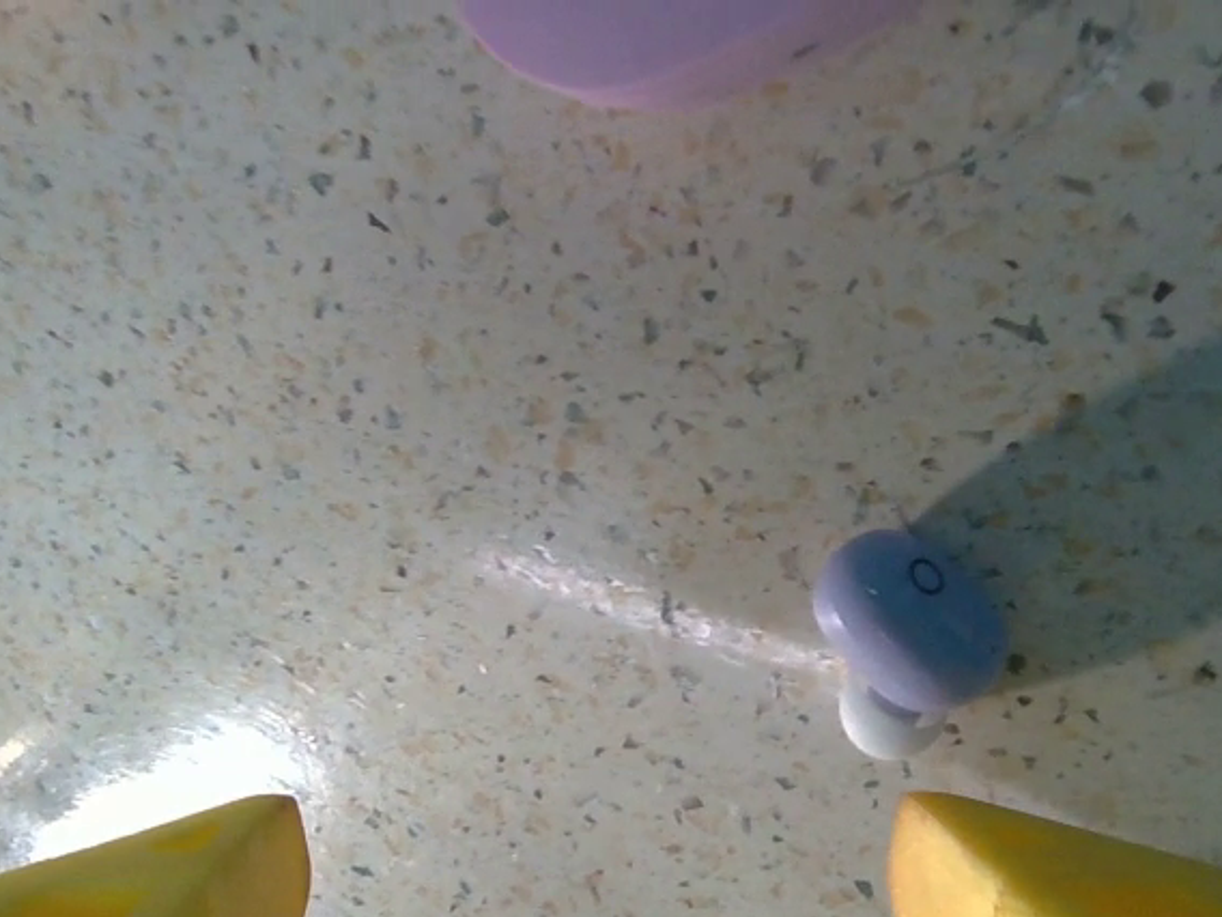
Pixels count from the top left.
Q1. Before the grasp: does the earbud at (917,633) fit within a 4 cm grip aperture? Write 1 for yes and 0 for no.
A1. 1

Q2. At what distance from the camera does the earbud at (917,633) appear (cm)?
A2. about 8.8 cm

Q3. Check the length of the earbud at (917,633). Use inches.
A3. about 1.0 in

